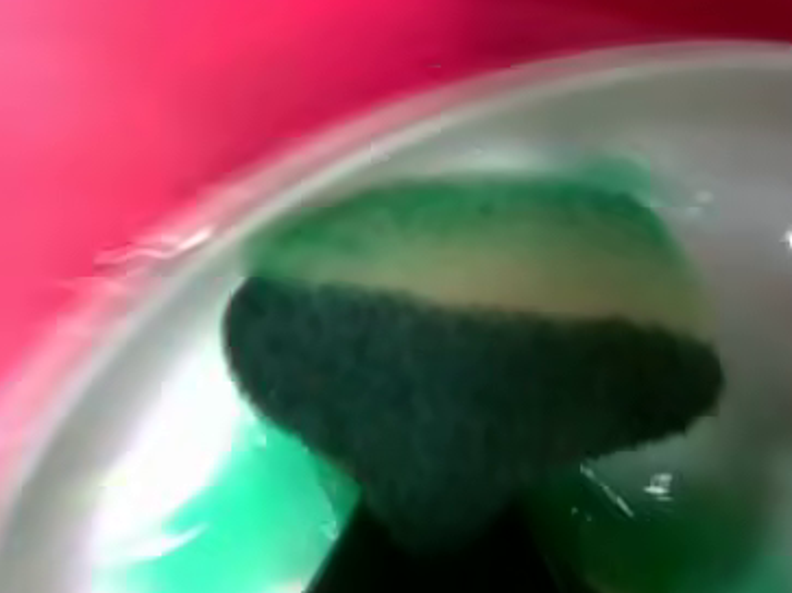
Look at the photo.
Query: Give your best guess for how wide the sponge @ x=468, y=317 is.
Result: around 0.055 m
